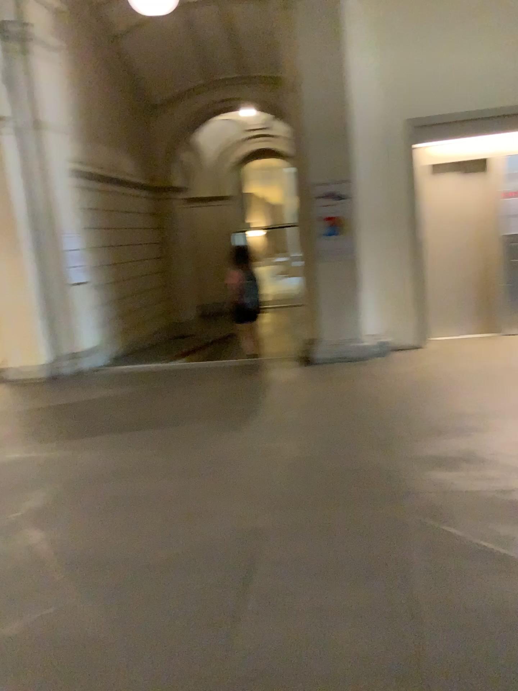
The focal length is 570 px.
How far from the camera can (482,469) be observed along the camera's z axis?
11.6 feet

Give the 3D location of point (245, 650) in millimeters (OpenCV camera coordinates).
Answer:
(-47, 1192, 2191)

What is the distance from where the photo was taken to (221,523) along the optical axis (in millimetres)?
3182

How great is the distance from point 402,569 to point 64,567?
1.66m

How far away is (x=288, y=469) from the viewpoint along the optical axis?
150 inches

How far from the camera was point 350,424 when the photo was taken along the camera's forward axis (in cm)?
458

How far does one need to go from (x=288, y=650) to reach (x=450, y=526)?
1155 mm

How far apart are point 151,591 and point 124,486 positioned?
4.20 ft

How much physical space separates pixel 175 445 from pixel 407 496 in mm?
1965

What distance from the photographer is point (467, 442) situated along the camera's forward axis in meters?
3.96

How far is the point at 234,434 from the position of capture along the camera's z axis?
466cm

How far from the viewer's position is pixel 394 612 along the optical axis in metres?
2.32

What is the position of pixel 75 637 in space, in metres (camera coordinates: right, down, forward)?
(-0.75, 1.23, 2.36)

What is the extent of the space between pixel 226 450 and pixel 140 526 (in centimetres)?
117

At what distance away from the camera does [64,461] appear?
14.5 feet

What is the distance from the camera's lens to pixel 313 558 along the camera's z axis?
2748 mm

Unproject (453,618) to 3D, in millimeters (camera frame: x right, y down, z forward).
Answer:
(766, 1098, 2252)
